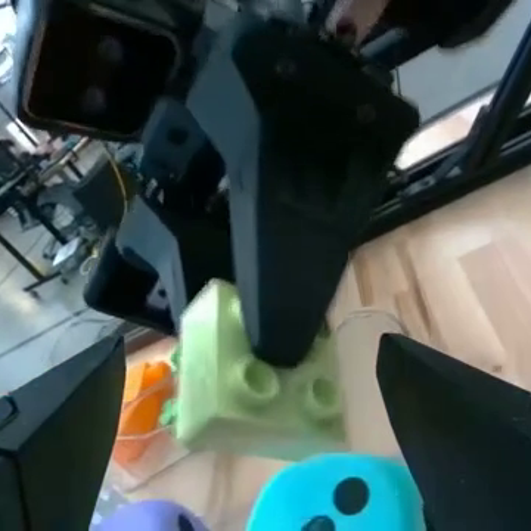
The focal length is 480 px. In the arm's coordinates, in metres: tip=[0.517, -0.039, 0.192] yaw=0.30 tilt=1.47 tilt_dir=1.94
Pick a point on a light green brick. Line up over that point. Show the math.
Light green brick: pixel (254, 387)
Where the gripper would land: (254, 353)
Offset right in the picture: about 0.002 m
Offset up in the picture: about -0.017 m
Picture right, in the arm's axes = (cos(yaw), sin(yaw)) = (cos(0.30), sin(0.30)) = (0.955, 0.296)
Picture up, in the arm's axes = (-sin(yaw), cos(yaw)) = (-0.296, 0.955)
Move = offset right * picture right + offset up * picture up = 0.002 * (0.955, 0.296) + (-0.017) * (-0.296, 0.955) = (0.007, -0.016) m
Target = tip + move = (0.517, -0.039) + (0.007, -0.016) = (0.524, -0.055) m
Distance to move = sqrt(0.007^2 + (-0.016)^2) = 0.017 m
Lined up to begin with (within 0.02 m)? 0.017 < 0.02, so yes
